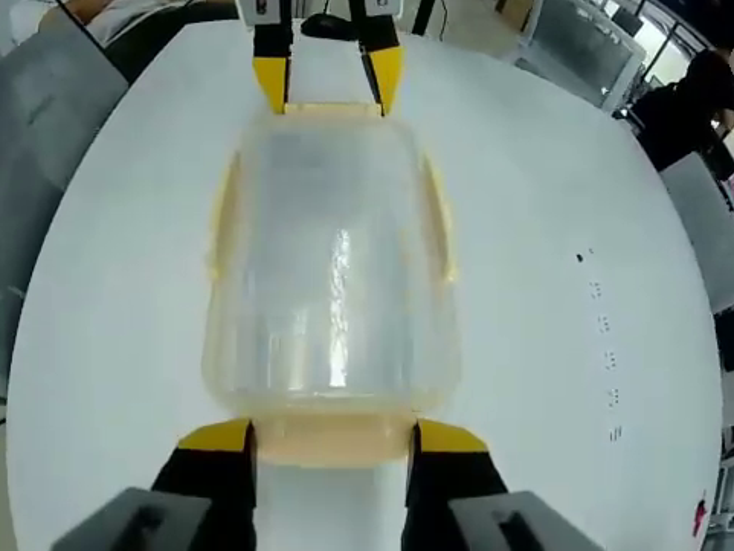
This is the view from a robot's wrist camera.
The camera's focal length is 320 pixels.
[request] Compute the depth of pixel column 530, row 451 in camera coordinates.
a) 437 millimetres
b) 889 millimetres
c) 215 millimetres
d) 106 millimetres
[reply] c
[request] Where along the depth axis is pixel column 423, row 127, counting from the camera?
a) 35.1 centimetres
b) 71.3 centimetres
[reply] a
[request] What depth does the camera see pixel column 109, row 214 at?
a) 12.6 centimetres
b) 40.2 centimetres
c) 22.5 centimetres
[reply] c
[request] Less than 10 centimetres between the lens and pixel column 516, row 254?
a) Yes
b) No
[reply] b
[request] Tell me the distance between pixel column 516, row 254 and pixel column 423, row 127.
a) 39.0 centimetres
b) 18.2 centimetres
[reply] b
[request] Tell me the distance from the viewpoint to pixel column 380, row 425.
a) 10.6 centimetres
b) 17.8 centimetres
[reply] a
